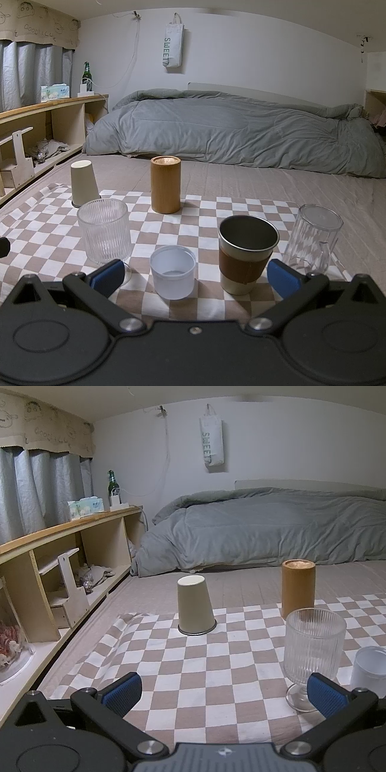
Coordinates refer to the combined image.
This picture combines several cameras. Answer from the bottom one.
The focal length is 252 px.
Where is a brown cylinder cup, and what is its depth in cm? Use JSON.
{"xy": [298, 593], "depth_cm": 48.4}
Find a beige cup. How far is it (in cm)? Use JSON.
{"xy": [195, 605], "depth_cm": 49.5}
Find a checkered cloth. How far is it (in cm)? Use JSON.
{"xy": [211, 673], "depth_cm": 40.0}
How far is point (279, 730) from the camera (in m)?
0.287
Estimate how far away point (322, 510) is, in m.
1.211
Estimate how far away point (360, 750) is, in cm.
5.3
